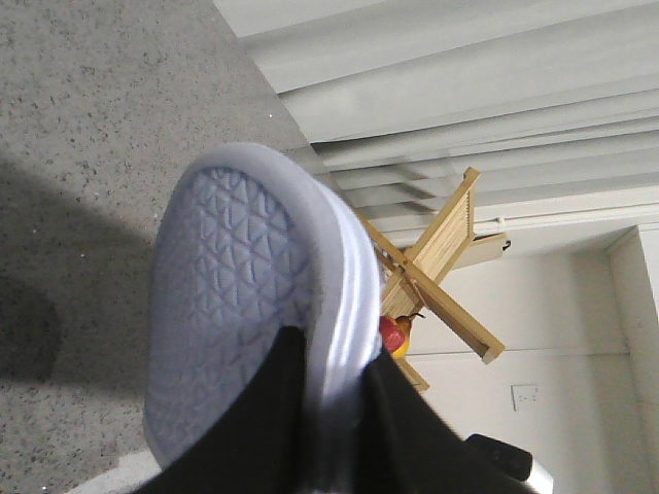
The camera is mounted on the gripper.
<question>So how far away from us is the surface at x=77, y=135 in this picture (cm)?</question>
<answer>31.1 cm</answer>
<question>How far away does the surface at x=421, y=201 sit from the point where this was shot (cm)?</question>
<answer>120.5 cm</answer>
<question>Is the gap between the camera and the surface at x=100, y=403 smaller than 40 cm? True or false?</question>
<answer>True</answer>
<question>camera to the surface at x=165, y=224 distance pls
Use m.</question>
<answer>0.167 m</answer>
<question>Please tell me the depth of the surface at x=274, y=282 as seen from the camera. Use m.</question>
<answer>0.124 m</answer>
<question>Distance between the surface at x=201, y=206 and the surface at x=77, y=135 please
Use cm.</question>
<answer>20.6 cm</answer>
